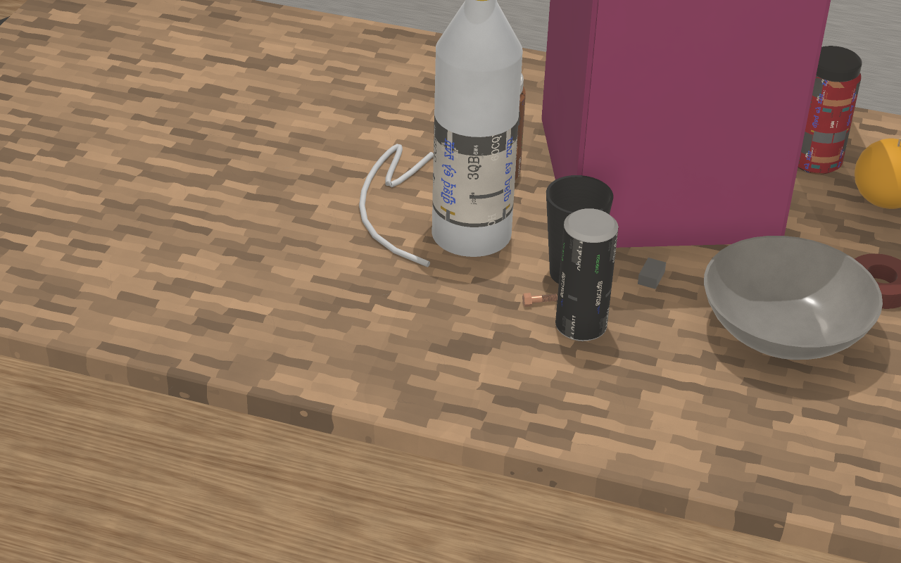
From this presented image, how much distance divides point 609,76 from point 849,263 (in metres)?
0.319

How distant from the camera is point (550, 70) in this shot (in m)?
1.828

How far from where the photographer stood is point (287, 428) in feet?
9.138

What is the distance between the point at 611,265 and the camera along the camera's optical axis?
60.90 inches

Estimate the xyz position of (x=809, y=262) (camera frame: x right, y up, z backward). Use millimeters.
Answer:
(377, 20, -1655)

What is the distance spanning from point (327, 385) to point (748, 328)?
43.6 centimetres

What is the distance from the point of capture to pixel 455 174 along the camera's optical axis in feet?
5.386

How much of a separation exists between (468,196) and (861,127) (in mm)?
560

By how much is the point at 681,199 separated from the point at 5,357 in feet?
5.390

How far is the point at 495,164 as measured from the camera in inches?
64.27

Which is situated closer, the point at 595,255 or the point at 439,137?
the point at 595,255

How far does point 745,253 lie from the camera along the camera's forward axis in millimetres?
1652

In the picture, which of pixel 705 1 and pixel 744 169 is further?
pixel 744 169

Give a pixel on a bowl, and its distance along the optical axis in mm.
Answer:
[792,296], 1654 mm

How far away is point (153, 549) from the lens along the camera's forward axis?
2.560 meters

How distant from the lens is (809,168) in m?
1.832

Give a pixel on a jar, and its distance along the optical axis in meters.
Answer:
(830, 110), 1.779 meters

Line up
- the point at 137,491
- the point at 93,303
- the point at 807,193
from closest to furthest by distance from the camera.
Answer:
the point at 93,303, the point at 807,193, the point at 137,491

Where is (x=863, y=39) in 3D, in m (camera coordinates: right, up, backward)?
(0.578, 0.338, -2.203)
